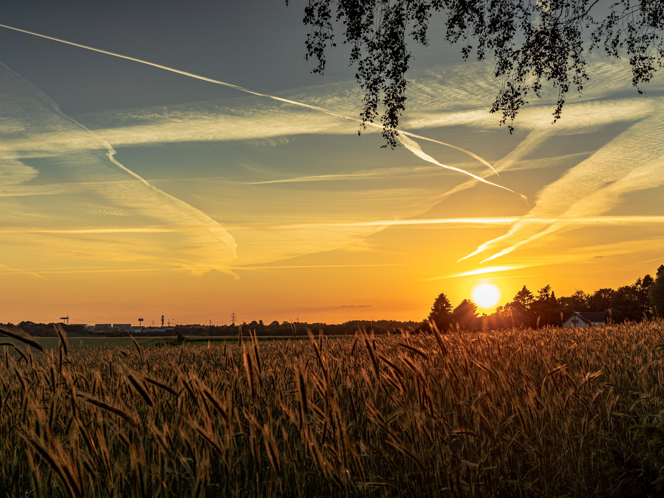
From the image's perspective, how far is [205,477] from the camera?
2.55 m

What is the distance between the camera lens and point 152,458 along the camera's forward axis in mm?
3385

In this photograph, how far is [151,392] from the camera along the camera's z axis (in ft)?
15.4

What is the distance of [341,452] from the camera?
9.69 ft

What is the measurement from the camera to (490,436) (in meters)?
3.98

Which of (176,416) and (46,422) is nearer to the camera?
(46,422)

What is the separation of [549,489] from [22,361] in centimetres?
1369

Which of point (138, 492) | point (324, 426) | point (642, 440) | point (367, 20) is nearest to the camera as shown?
point (138, 492)

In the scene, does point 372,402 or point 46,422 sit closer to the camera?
point 46,422

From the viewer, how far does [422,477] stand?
10.8 feet

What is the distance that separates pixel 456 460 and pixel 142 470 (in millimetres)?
2207

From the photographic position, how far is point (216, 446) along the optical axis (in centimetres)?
259

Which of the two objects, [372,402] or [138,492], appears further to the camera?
[372,402]

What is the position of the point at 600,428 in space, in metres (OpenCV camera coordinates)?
(2.47, 1.65, 4.41)

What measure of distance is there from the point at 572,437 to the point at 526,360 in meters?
2.47

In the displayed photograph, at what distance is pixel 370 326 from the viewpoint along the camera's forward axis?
5.04 meters

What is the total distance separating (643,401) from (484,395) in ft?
6.54

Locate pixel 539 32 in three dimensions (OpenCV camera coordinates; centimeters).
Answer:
(477, -496, 1101)

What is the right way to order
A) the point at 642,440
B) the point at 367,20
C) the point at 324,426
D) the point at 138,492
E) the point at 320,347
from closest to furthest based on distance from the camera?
the point at 138,492 → the point at 324,426 → the point at 320,347 → the point at 642,440 → the point at 367,20

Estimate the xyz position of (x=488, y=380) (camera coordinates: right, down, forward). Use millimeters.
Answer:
(1561, 1312, 4789)

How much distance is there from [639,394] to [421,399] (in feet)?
8.89

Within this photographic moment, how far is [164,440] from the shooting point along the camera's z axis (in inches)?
96.7

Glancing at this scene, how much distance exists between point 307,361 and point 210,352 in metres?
6.96
